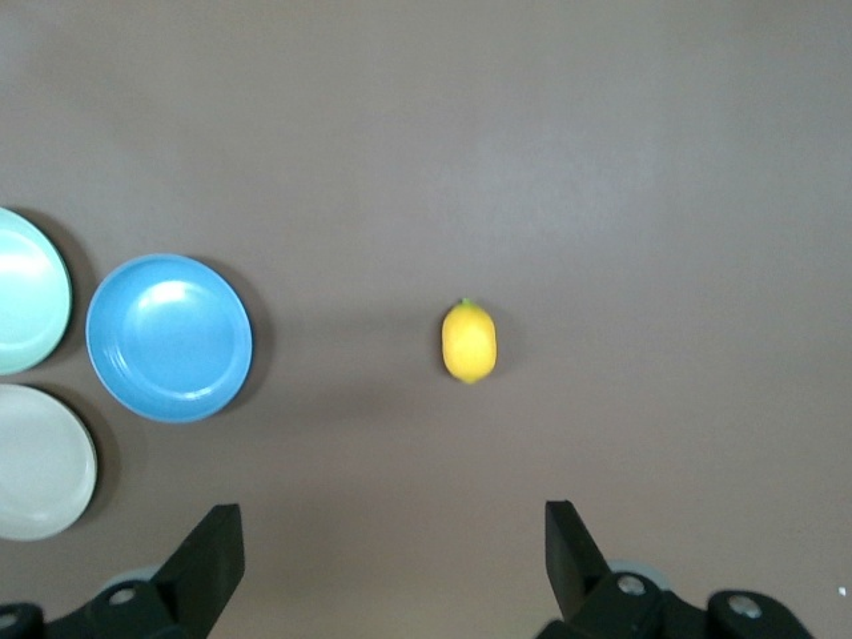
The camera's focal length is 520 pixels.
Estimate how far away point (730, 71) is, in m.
0.549
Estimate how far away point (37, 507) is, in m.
0.637
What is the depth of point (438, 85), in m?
0.566
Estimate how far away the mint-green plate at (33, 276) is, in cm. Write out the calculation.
Physical size ~ 15.9 cm
Edge pixels: (35, 228), (35, 364)
Size in pixels = 364 - 228 = 136 px
Depth = focal length * physical size / size in pixels = 520 * 15.9 / 136 = 60.8 cm
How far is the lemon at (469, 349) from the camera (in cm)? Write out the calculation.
Physical size ~ 8.9 cm
Edge pixels: (469, 300), (469, 382)
Size in pixels = 382 - 300 = 82 px
Depth = focal length * physical size / size in pixels = 520 * 8.9 / 82 = 56.4 cm
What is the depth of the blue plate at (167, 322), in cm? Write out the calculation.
Physical size ~ 19.6 cm
Edge pixels: (169, 254), (169, 421)
Size in pixels = 421 - 254 = 167 px
Depth = focal length * physical size / size in pixels = 520 * 19.6 / 167 = 61.0 cm
